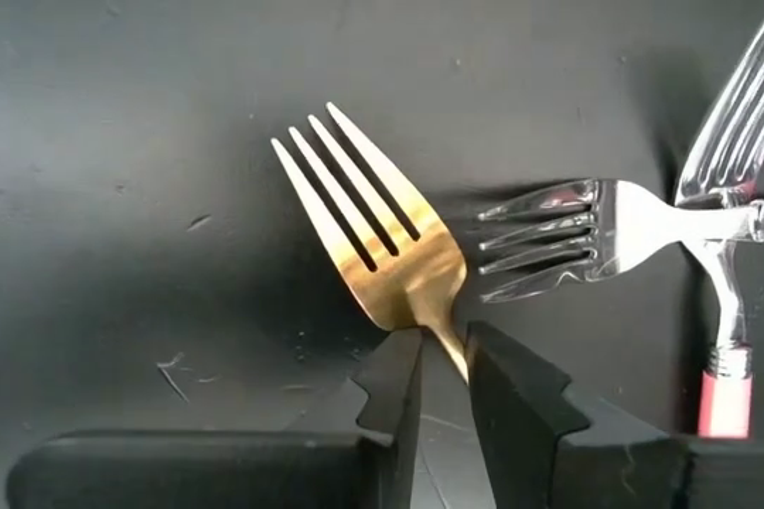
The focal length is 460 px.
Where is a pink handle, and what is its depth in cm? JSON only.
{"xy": [726, 390], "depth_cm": 12.8}
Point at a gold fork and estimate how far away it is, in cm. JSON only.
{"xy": [405, 289], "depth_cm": 10.6}
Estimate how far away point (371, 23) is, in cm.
9.8
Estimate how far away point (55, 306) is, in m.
0.095
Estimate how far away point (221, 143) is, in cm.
9.6
